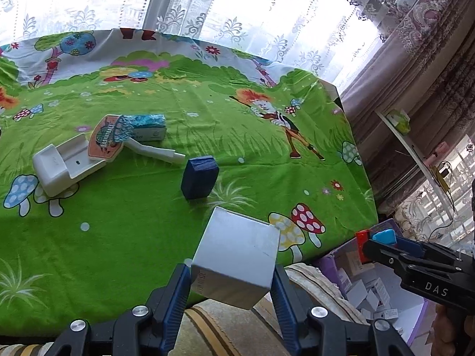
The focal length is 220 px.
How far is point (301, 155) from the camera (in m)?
0.414
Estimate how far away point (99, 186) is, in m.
0.218
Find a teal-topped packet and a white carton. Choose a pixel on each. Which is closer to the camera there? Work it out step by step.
Teal-topped packet: pixel (150, 127), depth ≈ 26.3 cm
White carton: pixel (237, 257), depth ≈ 10.7 cm
Depths: 10.7 < 26.3
Closer: white carton
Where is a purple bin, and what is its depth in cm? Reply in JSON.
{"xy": [375, 285], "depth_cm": 38.9}
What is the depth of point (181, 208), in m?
0.245
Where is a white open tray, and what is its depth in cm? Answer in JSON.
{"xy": [64, 168], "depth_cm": 18.4}
